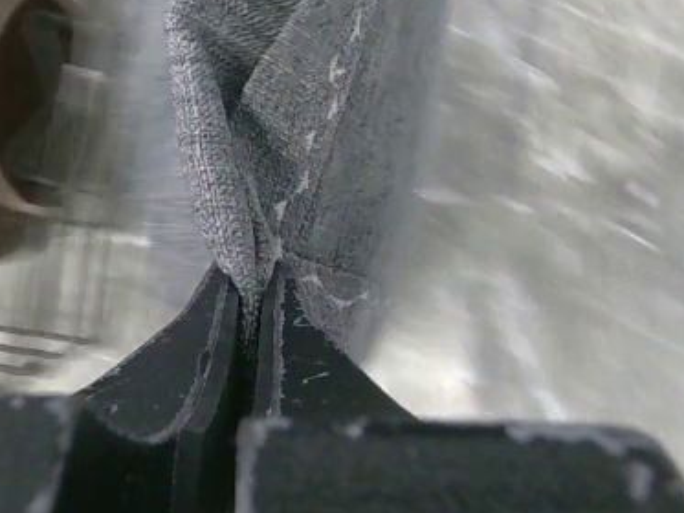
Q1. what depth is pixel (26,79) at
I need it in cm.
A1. 31.5 cm.

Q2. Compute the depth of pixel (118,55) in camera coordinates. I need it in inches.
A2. 15.9 in.

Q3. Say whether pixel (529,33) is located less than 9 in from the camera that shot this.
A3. Nope.

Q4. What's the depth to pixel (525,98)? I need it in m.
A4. 0.343 m.

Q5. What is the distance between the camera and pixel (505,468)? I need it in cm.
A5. 3.3 cm.

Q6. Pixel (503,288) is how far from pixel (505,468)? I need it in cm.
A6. 31.4 cm.

